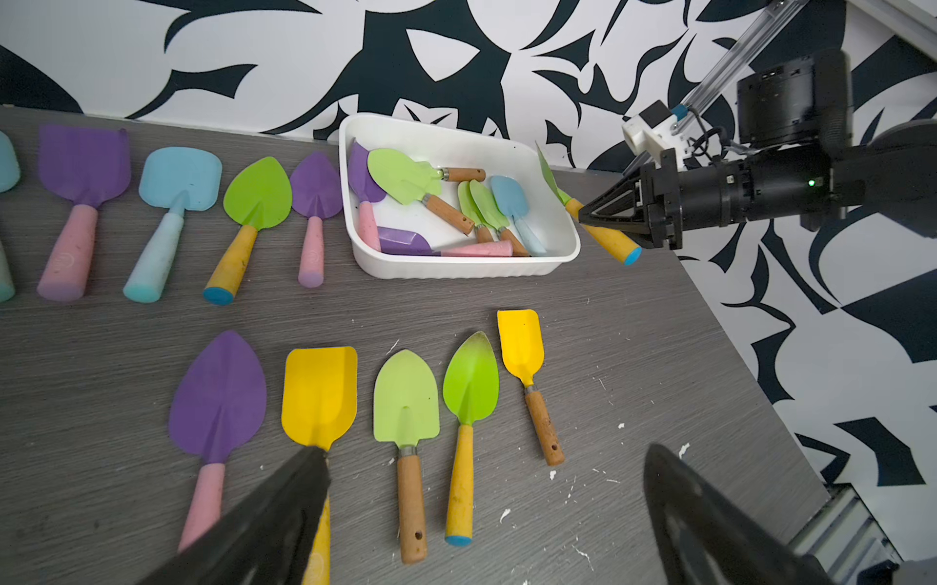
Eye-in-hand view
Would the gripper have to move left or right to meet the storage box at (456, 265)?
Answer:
left
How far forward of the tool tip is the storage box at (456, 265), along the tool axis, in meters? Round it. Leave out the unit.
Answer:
0.32
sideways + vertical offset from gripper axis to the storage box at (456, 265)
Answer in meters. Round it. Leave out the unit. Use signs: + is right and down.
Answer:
-0.03, 0.08
